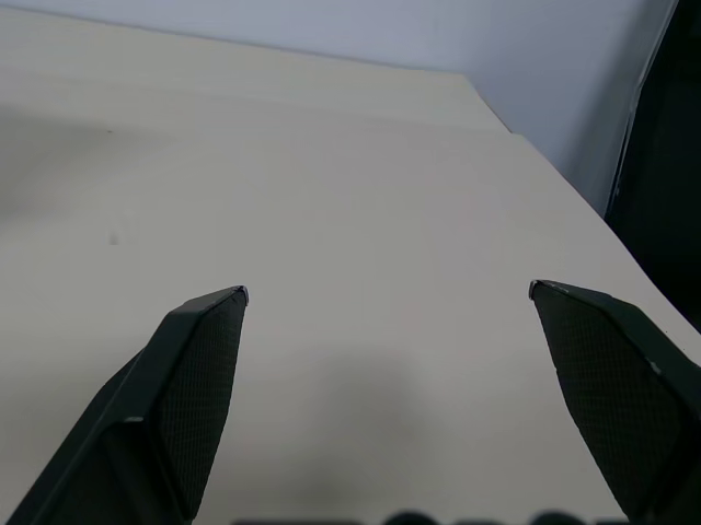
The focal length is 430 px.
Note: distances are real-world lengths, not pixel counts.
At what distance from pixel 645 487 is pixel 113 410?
0.080 m

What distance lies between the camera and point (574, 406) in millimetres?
86

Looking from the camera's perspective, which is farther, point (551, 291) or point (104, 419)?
point (551, 291)

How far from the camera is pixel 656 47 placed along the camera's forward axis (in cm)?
60.5

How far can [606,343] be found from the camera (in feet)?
0.247

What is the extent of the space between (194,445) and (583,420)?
0.072 metres

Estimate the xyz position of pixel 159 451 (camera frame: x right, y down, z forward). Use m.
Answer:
(-0.026, 0.027, 0.061)

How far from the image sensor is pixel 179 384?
0.066m

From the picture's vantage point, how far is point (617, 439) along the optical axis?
0.238 ft

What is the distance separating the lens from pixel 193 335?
73mm

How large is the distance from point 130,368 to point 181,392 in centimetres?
1.0

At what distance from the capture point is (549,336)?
0.318 feet

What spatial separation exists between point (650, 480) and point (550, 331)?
36mm

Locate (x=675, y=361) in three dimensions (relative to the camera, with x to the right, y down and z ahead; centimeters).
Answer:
(5.0, 1.5, 6.5)

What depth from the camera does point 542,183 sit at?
0.366 meters

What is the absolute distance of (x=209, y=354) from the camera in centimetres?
7.9

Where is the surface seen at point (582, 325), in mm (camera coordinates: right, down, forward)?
(46, 12, 83)

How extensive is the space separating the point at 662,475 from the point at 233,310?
8.1 centimetres

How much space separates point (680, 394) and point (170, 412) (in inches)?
2.89

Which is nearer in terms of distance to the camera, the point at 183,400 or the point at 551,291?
the point at 183,400
